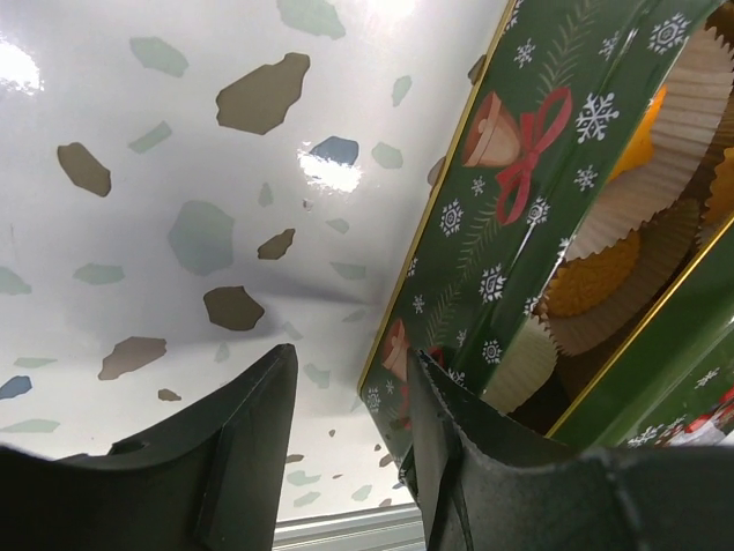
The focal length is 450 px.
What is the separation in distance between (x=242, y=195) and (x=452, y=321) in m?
0.072

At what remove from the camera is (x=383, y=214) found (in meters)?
0.147

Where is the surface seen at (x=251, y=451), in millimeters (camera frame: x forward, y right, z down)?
(89, -23, 35)

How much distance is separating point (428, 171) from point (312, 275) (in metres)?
0.050

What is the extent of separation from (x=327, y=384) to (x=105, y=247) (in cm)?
9.8

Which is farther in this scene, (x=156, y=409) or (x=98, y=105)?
(x=156, y=409)

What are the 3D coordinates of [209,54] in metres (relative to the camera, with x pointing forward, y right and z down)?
(0.103, -0.036, -0.050)

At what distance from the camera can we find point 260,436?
97mm

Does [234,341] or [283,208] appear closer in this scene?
[283,208]

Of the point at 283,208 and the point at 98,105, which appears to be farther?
the point at 283,208

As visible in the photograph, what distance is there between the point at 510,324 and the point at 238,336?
0.289ft

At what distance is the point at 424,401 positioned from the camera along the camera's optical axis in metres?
0.103

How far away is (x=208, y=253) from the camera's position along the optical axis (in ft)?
0.429

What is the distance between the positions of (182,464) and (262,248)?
0.085 metres

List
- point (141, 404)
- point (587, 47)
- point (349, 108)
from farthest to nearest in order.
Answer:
point (141, 404)
point (349, 108)
point (587, 47)

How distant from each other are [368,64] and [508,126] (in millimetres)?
41

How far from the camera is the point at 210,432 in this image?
0.259 ft

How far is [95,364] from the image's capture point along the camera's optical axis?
137 mm

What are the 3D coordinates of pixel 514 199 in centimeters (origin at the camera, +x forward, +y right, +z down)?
(11.7, 3.9, -2.0)

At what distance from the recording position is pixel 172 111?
10.7 cm

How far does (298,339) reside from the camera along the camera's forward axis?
6.44 inches

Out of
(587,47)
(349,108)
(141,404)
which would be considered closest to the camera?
(587,47)

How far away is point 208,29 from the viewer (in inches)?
3.95
